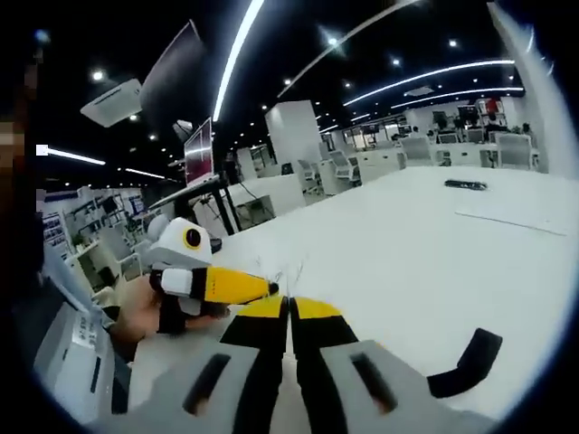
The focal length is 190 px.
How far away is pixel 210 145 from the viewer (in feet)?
2.137

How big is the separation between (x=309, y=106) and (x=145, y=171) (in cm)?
519.1

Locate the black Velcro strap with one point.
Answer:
(466, 363)

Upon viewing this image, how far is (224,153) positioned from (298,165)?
229.4 centimetres

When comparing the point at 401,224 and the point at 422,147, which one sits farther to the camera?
the point at 422,147

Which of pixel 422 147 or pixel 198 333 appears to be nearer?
pixel 198 333

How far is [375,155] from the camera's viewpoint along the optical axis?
256.6cm

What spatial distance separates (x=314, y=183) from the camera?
4158 millimetres

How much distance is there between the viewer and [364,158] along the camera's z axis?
8.813ft

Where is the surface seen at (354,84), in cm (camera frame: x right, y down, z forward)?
(169.7, -338.5, 389.9)

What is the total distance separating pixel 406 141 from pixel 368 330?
2.335 m

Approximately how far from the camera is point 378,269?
223mm

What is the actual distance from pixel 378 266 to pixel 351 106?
6068 mm

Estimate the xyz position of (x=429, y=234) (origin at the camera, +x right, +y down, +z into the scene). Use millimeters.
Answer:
(231, 32, 251)

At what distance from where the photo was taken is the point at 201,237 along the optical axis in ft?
0.729

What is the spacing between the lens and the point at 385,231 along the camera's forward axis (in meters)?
0.317

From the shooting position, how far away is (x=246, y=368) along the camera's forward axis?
4.6cm

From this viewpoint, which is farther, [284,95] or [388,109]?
[388,109]
